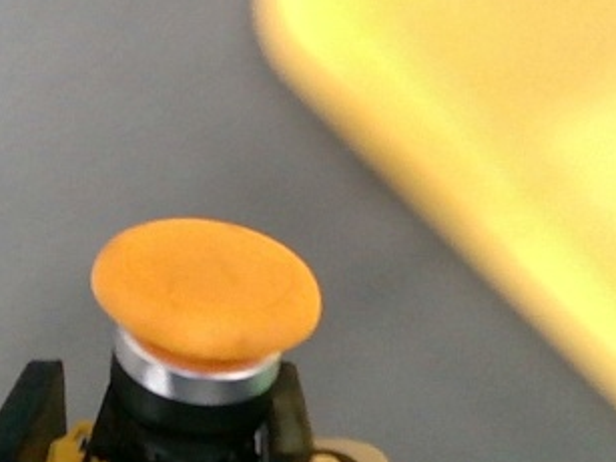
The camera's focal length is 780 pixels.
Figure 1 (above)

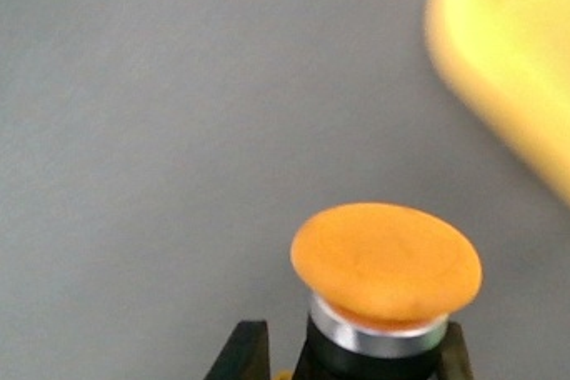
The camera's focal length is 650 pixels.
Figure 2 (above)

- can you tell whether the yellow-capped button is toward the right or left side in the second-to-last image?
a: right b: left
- b
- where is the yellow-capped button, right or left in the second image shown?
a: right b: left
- a
